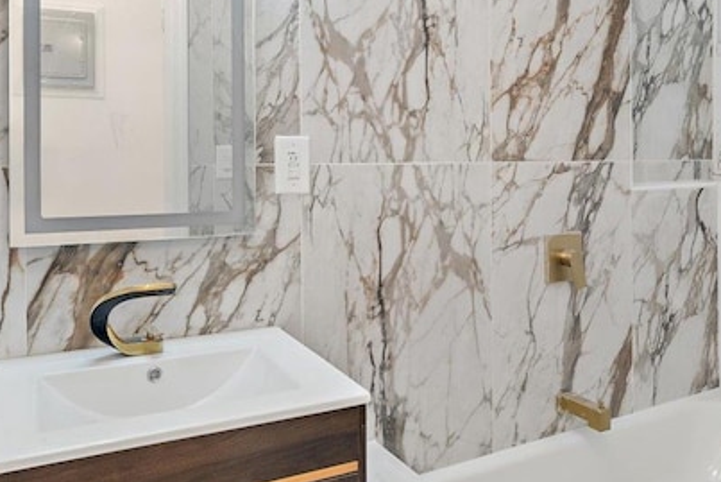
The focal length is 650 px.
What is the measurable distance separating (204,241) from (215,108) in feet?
1.02

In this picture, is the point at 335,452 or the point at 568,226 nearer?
the point at 335,452

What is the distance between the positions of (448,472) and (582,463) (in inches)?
19.0

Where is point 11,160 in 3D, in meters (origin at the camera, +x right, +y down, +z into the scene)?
(-0.70, -0.16, 1.28)

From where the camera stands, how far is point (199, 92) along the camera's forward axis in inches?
58.1

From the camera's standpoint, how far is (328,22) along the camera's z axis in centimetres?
163

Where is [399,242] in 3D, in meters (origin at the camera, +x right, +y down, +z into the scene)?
(0.11, 0.00, 1.77)

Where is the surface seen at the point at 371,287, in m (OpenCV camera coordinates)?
(0.03, 0.12, 1.74)

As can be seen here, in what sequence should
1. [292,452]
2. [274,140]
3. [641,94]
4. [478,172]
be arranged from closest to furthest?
[292,452]
[274,140]
[478,172]
[641,94]

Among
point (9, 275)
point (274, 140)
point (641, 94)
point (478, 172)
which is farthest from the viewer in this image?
point (641, 94)

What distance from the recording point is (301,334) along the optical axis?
166 cm

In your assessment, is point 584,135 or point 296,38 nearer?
point 296,38

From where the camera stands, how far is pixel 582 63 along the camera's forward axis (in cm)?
205

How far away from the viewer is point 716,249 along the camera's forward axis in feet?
7.90

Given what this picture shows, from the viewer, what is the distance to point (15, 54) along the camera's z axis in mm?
1270

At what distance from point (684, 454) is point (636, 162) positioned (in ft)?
3.32

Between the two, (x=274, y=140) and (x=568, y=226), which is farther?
(x=568, y=226)

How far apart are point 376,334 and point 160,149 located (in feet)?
2.43

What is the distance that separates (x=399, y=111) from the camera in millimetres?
1738

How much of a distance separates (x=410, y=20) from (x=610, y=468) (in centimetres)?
151

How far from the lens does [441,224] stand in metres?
1.82

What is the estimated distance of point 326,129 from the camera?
164 centimetres

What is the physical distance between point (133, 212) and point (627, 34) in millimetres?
1683
